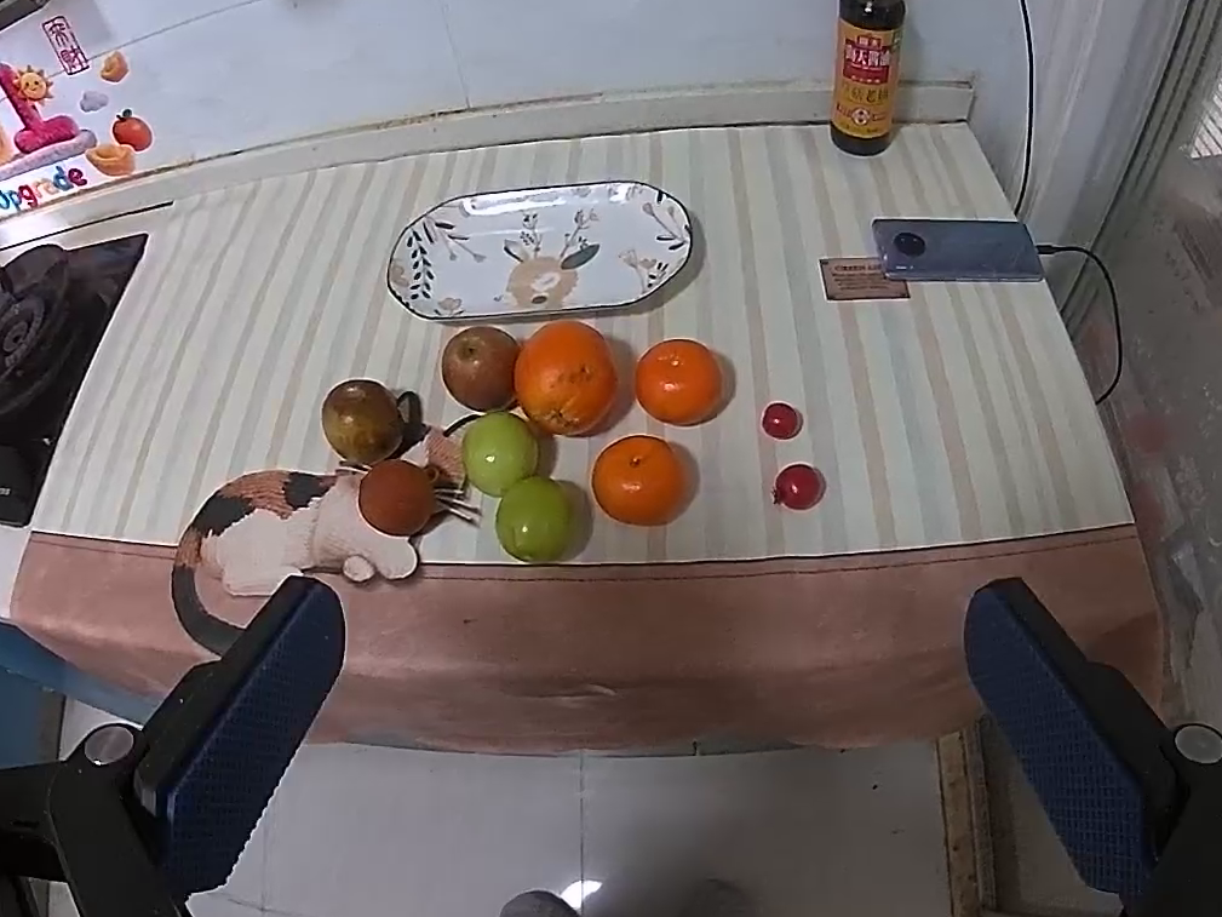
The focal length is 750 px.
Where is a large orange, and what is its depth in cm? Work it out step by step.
Pixel: (568, 384)
Opposite edges: (556, 322), (574, 436)
Size in the image = √((574 − 556)² + (436 − 322)²) = 115 px
Physical size ≈ 8.5 cm
Depth = focal length × physical size / size in the image = 750 × 8.5 / 115 = 55.4 cm
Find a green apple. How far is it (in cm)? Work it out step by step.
Pixel: (534, 516)
Opposite edges: (534, 476), (534, 561)
Size in the image = 561 − 476 = 85 px
Physical size ≈ 5.7 cm
Depth = focal length × physical size / size in the image = 750 × 5.7 / 85 = 50.3 cm
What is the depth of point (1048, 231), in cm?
72.0
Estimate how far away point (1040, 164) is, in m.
0.669
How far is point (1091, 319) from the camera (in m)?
0.717
